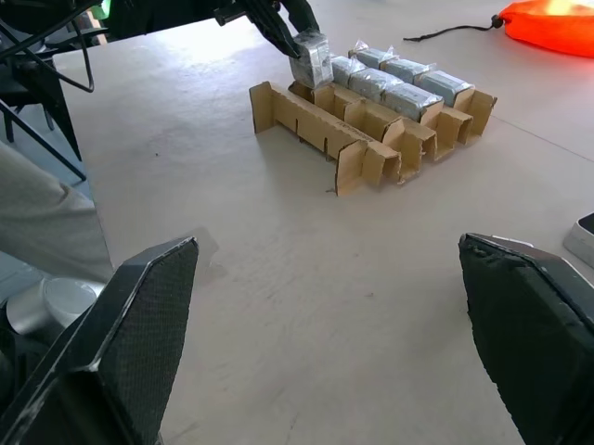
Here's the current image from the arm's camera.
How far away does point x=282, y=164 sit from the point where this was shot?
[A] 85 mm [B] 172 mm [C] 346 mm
C
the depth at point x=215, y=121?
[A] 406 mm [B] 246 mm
A
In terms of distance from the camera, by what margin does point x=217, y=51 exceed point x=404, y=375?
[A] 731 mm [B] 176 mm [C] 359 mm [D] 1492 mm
C
